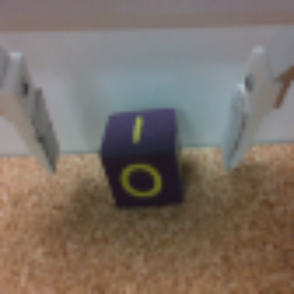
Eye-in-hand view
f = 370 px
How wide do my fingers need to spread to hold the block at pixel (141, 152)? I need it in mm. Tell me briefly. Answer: From the image, the width of the block at pixel (141, 152) is estimated at 34 millimetres.
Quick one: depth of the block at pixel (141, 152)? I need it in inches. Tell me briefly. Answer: The distance from the camera to the block at pixel (141, 152) is 6.6 inches.
